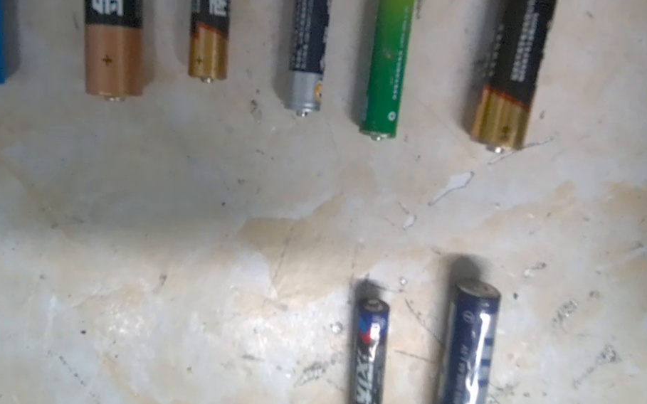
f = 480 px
Comparing the surface at <100, 0> with the surface at <525, 136>, the nearer to the camera is the surface at <100, 0>.
